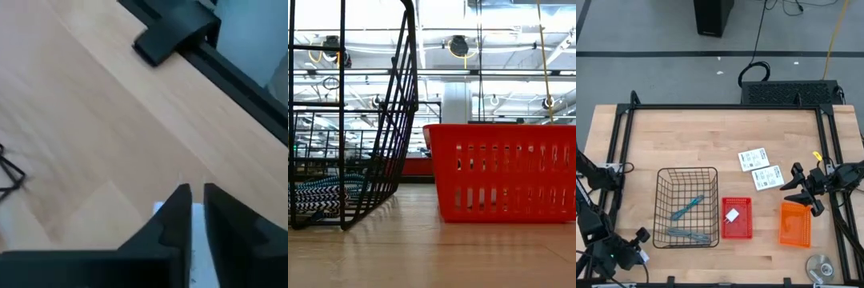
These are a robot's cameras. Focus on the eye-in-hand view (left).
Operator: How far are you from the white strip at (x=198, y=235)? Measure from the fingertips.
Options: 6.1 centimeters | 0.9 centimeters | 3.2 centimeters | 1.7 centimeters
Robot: 3.2 centimeters
